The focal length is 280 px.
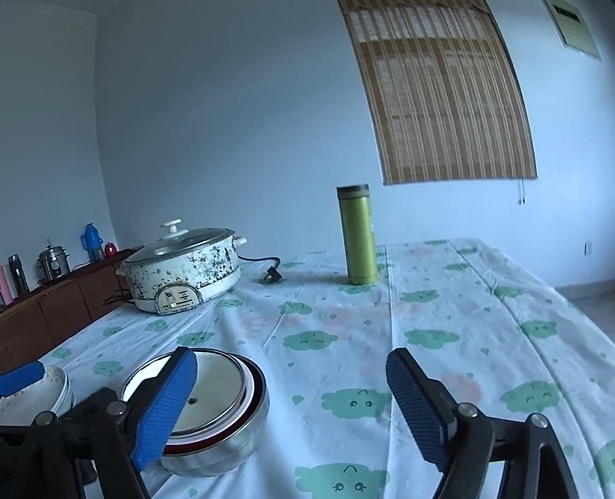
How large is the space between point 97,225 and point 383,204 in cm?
261.4

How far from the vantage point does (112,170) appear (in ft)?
7.361

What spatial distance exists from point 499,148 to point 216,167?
204.7 cm

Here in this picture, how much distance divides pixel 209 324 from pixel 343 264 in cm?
34.7

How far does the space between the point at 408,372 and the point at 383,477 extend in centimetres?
12.7

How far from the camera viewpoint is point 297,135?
1807 mm

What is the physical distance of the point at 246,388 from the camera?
0.616ft

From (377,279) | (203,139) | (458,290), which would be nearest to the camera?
(458,290)

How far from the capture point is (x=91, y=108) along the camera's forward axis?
6.789ft

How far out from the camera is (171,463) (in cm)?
12.5

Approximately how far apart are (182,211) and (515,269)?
227.2cm

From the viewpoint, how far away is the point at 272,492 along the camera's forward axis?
14.4 cm

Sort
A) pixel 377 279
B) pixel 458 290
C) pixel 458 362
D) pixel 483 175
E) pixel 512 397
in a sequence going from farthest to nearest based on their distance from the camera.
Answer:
pixel 483 175, pixel 377 279, pixel 458 290, pixel 458 362, pixel 512 397

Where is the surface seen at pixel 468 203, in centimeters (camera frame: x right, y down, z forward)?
(109.0, -33.2, 166.0)

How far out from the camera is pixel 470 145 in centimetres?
156.8

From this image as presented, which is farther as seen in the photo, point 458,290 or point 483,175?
point 483,175

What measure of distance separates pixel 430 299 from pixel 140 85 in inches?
111.96

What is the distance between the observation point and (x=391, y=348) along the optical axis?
30.7 centimetres

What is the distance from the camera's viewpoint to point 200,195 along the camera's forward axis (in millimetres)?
2083

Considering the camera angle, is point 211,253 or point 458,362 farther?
point 211,253

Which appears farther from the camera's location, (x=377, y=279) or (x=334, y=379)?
(x=377, y=279)

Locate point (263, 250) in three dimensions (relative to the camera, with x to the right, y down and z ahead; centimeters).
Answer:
(-32.9, 0.4, 207.5)

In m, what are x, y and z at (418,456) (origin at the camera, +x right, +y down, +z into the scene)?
(0.087, 0.152, 0.157)
